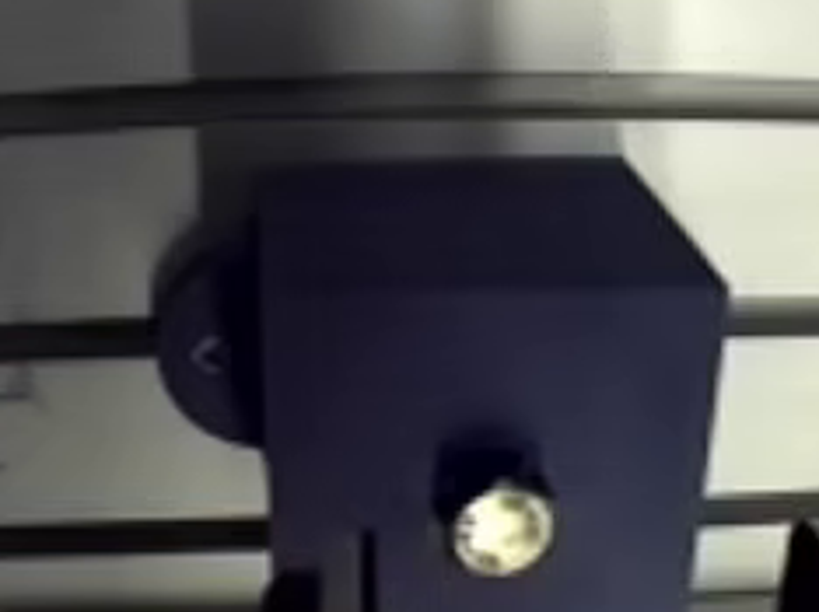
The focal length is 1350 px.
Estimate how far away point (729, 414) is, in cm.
29.8
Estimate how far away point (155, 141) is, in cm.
26.0
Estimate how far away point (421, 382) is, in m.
0.211
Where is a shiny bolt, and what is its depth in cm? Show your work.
Position in the image: (502, 529)
Opposite edges: (466, 567), (540, 493)
Span in the image = √((540 − 466)² + (567 − 493)²) = 105 px
Physical span ≈ 1.7 cm
Distance = focal length × physical span / span in the image = 1350 × 1.7 / 105 = 21.9 cm
